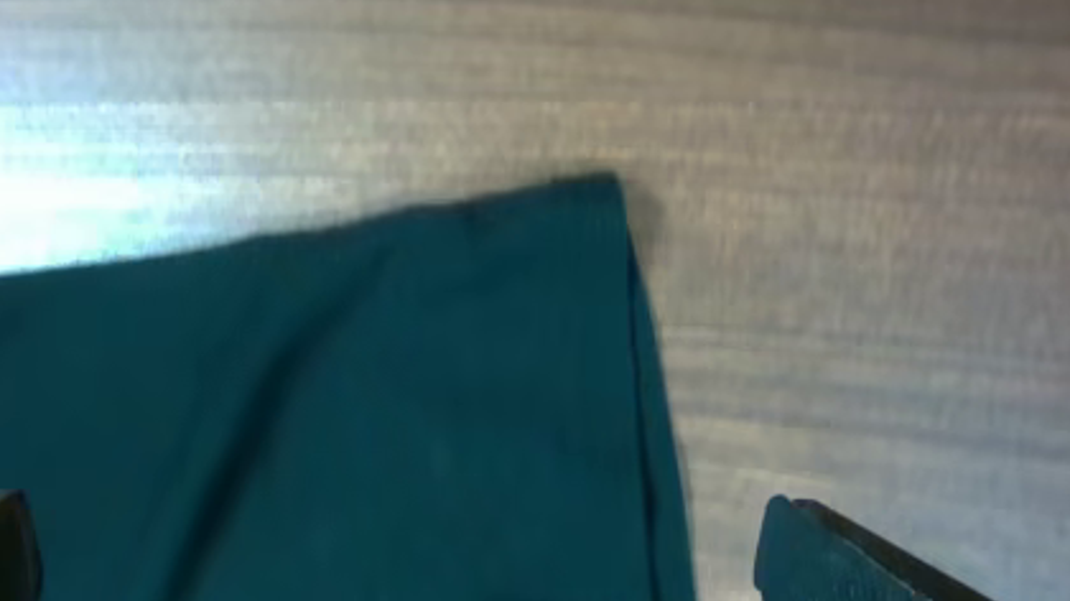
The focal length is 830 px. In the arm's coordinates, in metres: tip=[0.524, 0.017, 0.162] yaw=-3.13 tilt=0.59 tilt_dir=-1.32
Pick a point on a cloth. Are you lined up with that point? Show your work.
Cloth: at (324, 426)
Spot straight below the gripper: (504, 420)
Error right in the image ≈ -0.058 m
Error up in the image ≈ -0.003 m
Image right, in the arm's axes = (cos(yaw), sin(yaw)) = (cos(-3.13), sin(-3.13)) = (-1.000, -0.012)
Image up, in the arm's axes = (-sin(yaw), cos(yaw)) = (0.012, -1.000)
Move = error right · image right + error up · image up = -0.058 · (-1.000, -0.012) + (-0.003) · (0.012, -1.000) = (0.058, 0.004) m
New position = tip + move = (0.524, 0.017) + (0.058, 0.004) = (0.582, 0.021) m
Length of the move = √(0.058² + 0.004²) = 0.058 m
Lined up (within 0.02 m)? 0.058 ≥ 0.02, so no
